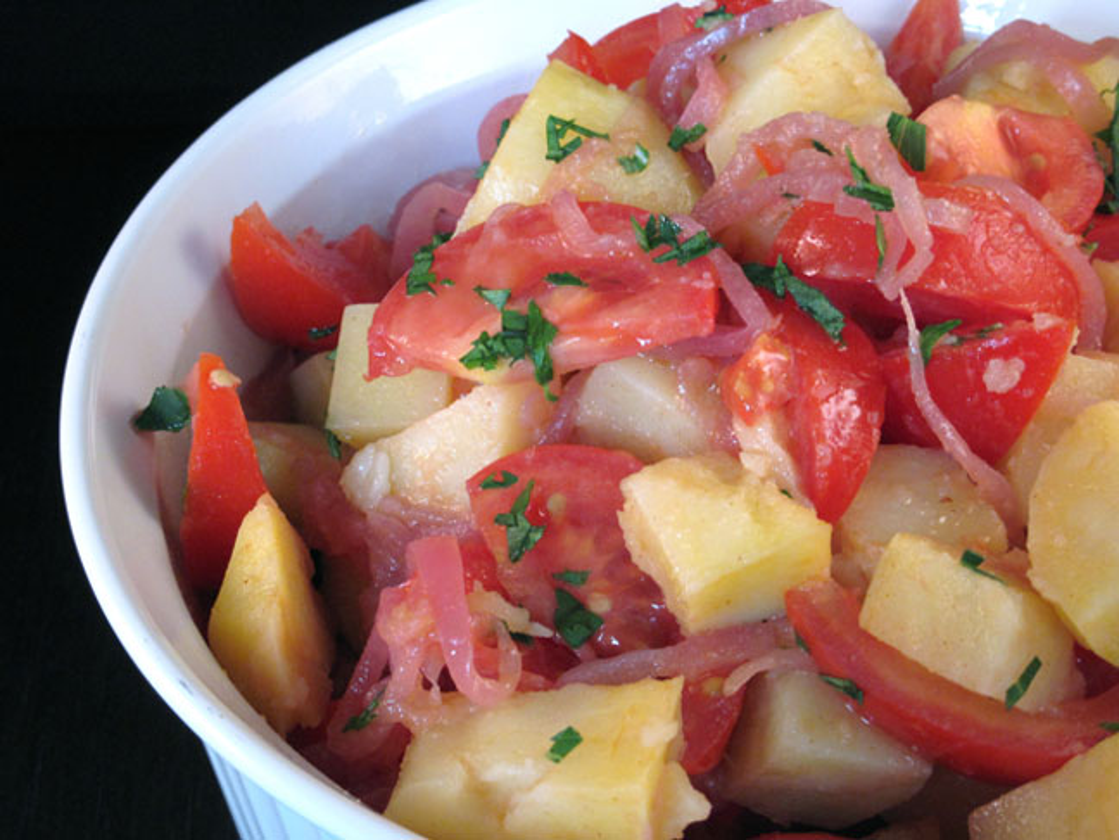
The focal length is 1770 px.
- depth of the chopped parsley @ (517,343)
- About 0.27 metres.
- Is distance camera to the green herb garnish @ (798,294) smaller than 0.4 metres? Reply YES or NO.
- YES
- Estimate how far from the lens the spot at (831,721) is.
- Approximately 0.25 metres.
- At what distance from the camera does the red tomato slice @ (522,270) appear?
- It's 0.27 metres away.
- How far into the scene is the spot at (924,555), counting from the camera?
- Close to 0.24 metres.
